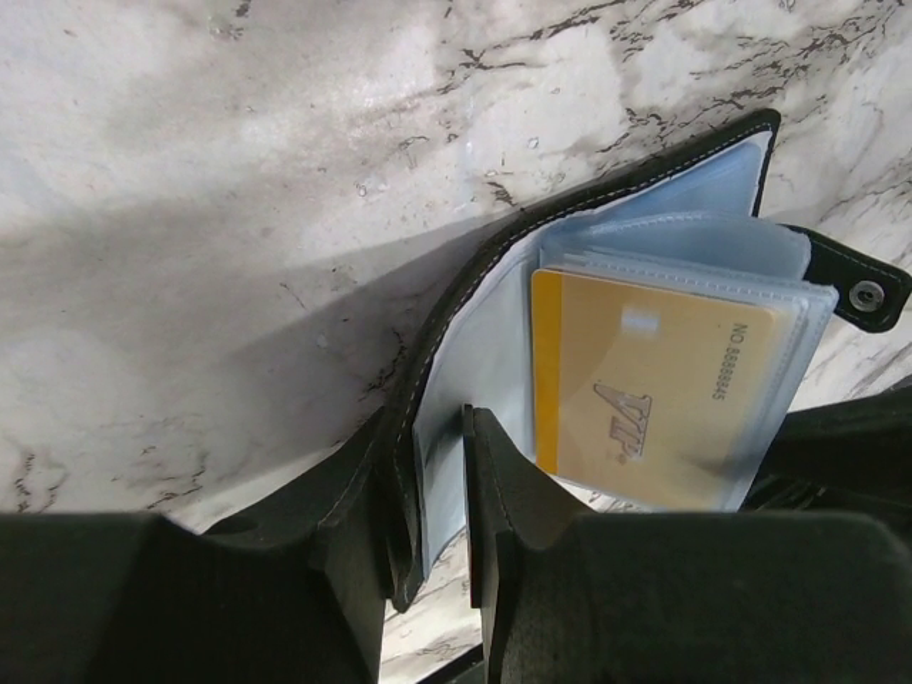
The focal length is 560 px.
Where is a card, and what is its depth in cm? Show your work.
Position in the image: (653, 376)
Edge pixels: (534, 375), (757, 415)
Size in pixels = √((757 − 534)² + (415 − 375)²) = 227 px
Actual size ≈ 5.8 cm
Depth = focal length × actual size ÷ size in pixels = 560 × 5.8 ÷ 227 = 14.3 cm
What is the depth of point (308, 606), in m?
0.06
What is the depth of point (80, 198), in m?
0.09
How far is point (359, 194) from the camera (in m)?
0.11
